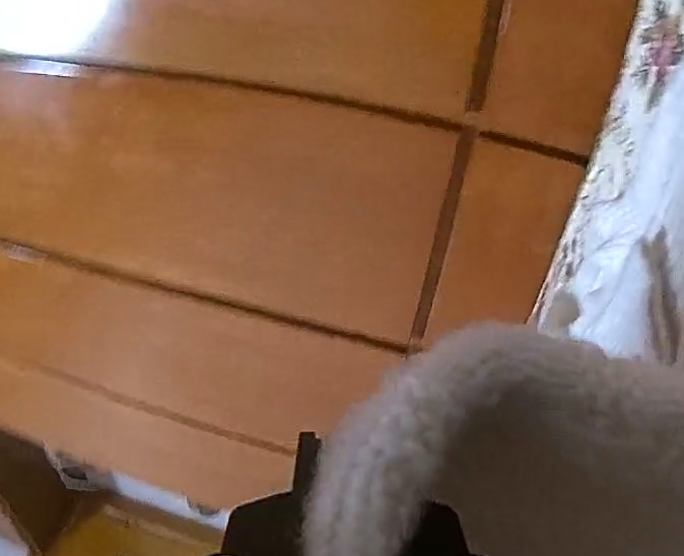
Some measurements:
Q1. What is the distance between the camera and the spot at pixel (x=375, y=373)?
1) 199.6 centimeters
2) 103.1 centimeters
A1. 2) 103.1 centimeters

Q2. What is the distance between the camera and the spot at pixel (x=317, y=42)?
1) 68.1 centimeters
2) 116.0 centimeters
3) 197.6 centimeters
4) 40.0 centimeters
A2. 1) 68.1 centimeters

Q3. What is the distance between the camera and the spot at pixel (x=167, y=300)?
1) 489.6 centimeters
2) 225.1 centimeters
3) 1064.6 centimeters
4) 103.5 centimeters
A3. 4) 103.5 centimeters

Q4. What is the distance between the camera and the spot at pixel (x=549, y=293)?
1) 229.5 centimeters
2) 64.5 centimeters
3) 121.7 centimeters
A4. 2) 64.5 centimeters

Q5. What is the distance between the camera and the spot at pixel (x=94, y=220)?
1) 199.4 centimeters
2) 95.6 centimeters
A5. 2) 95.6 centimeters

Q6. What is the distance between the camera and the spot at pixel (x=402, y=12)?
1) 17.1 centimeters
2) 32.9 centimeters
3) 122.0 centimeters
4) 63.4 centimeters
A6. 4) 63.4 centimeters

Q7. Is the spot at pixel (x=209, y=383) at less than 190 centimeters from the camera?
1) No
2) Yes
A7. 2) Yes

Q8. How far is the spot at pixel (x=167, y=300) located from the spot at pixel (x=549, y=293)?
1) 65.0 centimeters
2) 211.8 centimeters
3) 117.3 centimeters
4) 382.2 centimeters
A8. 1) 65.0 centimeters

